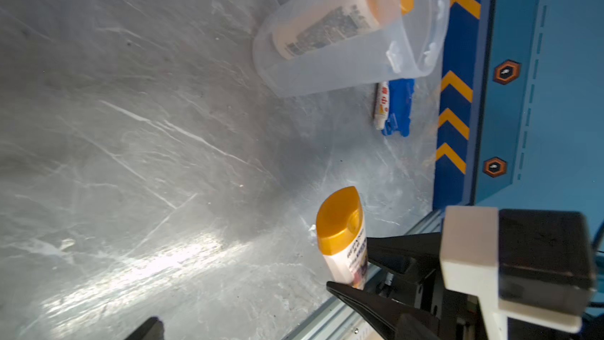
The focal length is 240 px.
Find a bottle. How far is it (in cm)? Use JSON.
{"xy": [340, 223], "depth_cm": 15.0}
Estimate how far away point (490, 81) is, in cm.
54.1
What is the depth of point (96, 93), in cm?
15.7
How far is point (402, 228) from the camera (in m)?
0.52
